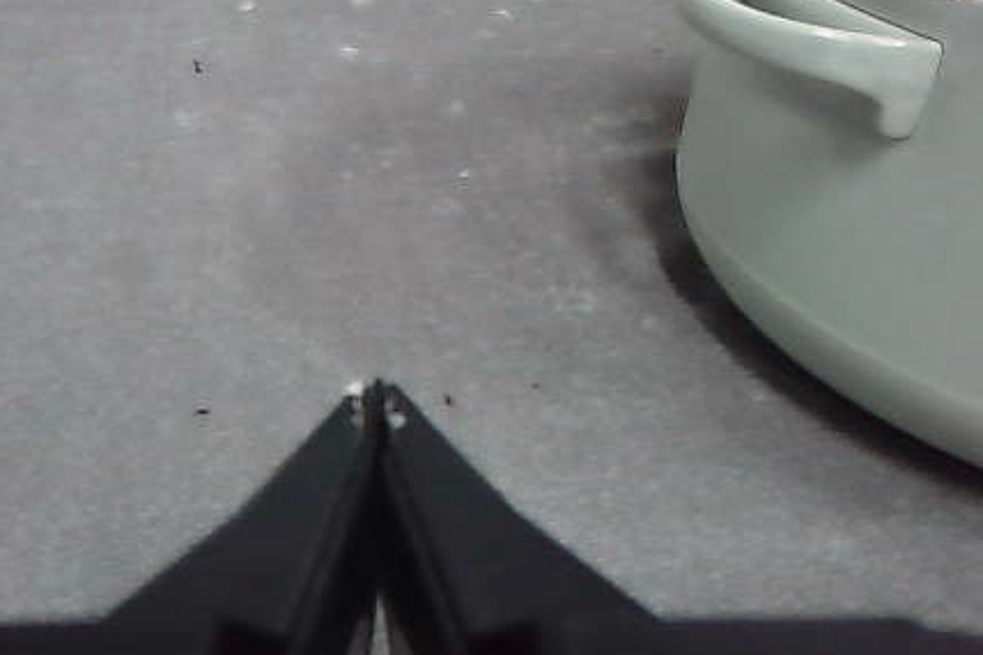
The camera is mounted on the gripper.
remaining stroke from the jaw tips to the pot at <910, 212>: 12.4 cm
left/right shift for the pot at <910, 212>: right 13.0 cm
